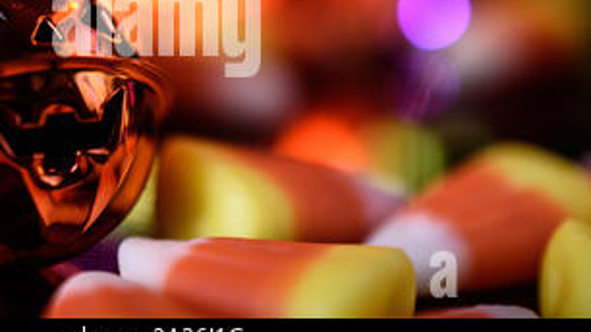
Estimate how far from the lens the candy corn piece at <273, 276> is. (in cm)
9.9 cm
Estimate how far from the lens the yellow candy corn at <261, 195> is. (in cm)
11.1 cm
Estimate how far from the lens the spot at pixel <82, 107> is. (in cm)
9.9 cm
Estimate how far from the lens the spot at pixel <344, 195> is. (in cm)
11.5 cm
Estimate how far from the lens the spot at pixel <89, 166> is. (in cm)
10.1 cm
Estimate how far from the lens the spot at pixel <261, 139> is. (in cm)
12.5 cm
